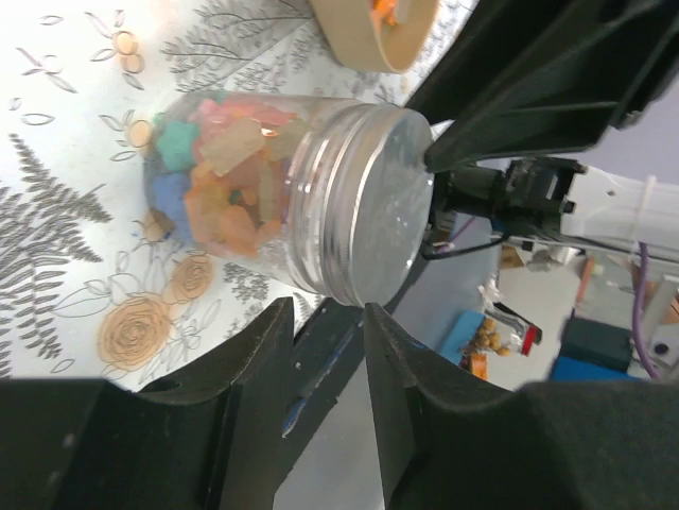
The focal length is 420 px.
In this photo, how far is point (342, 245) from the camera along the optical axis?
0.146 m

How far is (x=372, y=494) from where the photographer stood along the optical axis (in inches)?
25.23

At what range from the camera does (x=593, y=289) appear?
2939 mm

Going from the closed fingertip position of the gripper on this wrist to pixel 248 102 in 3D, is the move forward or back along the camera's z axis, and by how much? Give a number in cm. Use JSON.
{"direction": "forward", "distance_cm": 3.2}

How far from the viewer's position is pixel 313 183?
14.5 cm

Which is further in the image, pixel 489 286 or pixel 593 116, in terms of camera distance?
pixel 489 286

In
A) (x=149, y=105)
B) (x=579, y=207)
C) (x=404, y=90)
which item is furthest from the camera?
(x=579, y=207)

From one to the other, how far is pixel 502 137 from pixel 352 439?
0.429m

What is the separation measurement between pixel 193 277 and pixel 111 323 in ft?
0.163

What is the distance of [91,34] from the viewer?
162 mm

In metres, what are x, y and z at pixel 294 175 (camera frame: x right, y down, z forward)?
(-0.013, -0.030, 0.149)

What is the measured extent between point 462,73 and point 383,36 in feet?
0.489

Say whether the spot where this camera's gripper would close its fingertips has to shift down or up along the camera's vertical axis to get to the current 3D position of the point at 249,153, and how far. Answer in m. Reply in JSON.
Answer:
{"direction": "up", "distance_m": 0.059}

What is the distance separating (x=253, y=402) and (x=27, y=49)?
0.154 m

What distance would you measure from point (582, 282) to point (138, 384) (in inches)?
131.25

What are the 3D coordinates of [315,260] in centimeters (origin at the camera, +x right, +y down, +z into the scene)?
(-0.6, 0.1, 15.3)

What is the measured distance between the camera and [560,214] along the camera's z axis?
43.5 centimetres

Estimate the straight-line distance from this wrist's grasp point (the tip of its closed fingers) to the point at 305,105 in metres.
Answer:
0.081

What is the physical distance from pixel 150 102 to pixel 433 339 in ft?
1.970

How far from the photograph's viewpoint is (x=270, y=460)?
100 mm

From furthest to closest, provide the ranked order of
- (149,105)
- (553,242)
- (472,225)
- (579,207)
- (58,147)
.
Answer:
(472,225), (553,242), (579,207), (149,105), (58,147)

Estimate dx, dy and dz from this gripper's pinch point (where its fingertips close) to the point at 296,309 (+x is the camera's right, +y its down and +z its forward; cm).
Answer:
(-2.6, 2.2, 18.2)

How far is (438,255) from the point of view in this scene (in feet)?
1.830

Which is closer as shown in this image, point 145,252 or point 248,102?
point 248,102

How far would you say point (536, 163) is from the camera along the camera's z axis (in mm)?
460

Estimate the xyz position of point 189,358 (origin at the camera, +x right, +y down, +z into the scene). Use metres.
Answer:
(-0.085, 0.060, 0.249)
